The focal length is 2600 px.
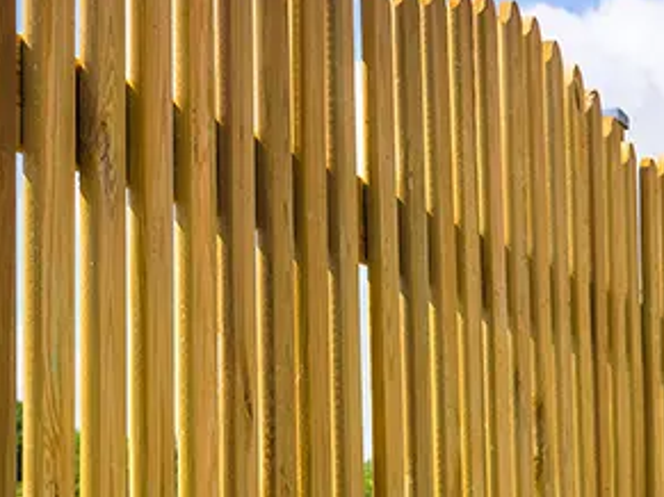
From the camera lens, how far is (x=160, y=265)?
159 inches

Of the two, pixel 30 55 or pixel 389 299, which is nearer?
pixel 30 55

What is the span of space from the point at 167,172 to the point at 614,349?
313 centimetres

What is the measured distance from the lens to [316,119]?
483cm

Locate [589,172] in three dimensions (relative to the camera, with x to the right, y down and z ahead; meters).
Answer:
(0.66, -0.20, 6.89)

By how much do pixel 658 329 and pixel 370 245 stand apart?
253 centimetres

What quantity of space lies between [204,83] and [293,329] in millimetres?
567

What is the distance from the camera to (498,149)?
6.04 m

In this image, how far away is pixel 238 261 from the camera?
171 inches

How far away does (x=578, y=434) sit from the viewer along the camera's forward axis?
6.68 m

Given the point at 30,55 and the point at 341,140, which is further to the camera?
the point at 341,140

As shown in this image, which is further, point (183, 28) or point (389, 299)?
point (389, 299)

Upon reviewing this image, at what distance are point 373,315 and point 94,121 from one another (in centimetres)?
135

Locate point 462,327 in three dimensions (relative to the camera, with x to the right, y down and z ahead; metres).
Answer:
(0.28, 0.17, 5.76)

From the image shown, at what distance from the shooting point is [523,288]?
6170 millimetres

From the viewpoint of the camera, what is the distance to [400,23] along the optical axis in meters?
5.44

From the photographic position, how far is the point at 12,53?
363 centimetres

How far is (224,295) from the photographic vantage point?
4.33 metres

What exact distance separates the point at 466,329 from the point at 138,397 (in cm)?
181

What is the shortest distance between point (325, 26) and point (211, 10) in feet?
1.85

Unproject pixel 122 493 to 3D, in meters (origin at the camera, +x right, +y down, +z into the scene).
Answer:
(-0.31, 0.37, 3.88)
